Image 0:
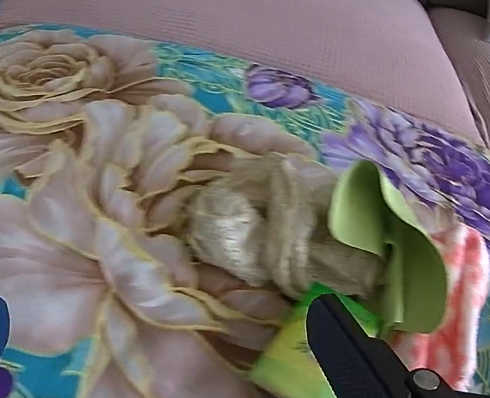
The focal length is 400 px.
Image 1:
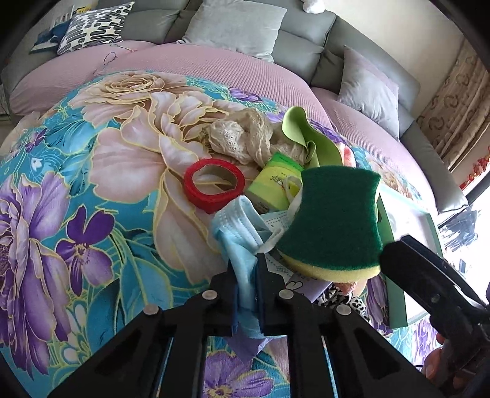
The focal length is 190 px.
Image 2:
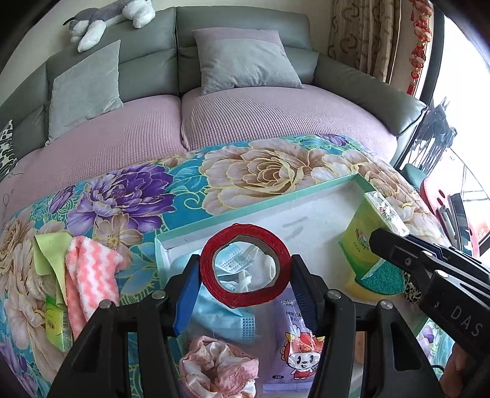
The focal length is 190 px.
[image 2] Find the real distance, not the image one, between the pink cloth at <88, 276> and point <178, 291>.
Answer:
Approx. 13.0 centimeters
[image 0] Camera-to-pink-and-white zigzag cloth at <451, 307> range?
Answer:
Approx. 20.0 centimeters
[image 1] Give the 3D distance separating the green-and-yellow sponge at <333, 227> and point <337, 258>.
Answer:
Approx. 2.3 centimeters
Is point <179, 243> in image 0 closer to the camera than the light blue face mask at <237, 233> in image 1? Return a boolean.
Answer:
False
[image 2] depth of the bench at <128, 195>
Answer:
Approx. 24.7 centimeters
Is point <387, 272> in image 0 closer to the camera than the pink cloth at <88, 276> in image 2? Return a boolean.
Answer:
False
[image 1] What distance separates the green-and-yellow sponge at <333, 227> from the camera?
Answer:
Approx. 11.5 centimeters
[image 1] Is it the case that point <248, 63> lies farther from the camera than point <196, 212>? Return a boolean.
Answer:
True
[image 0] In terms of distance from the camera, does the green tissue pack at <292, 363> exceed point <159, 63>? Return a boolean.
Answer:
False
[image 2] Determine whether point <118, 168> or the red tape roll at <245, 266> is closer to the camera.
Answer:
The red tape roll at <245, 266>
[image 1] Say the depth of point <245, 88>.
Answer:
Approx. 35.7 centimeters
